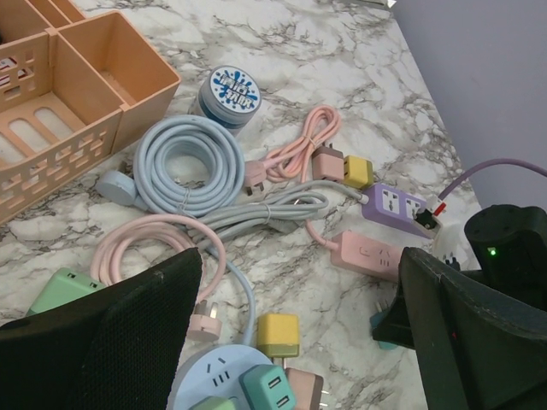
Question: If the image were mirrored left-to-right, which side would the green adapter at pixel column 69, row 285 be on relative to the teal plug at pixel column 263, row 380, right or left?
A: left
B: right
Answer: B

Question: After rotating the picture a whole turn, is the teal plug on the right or left of the green adapter?
A: right
B: left
Answer: A

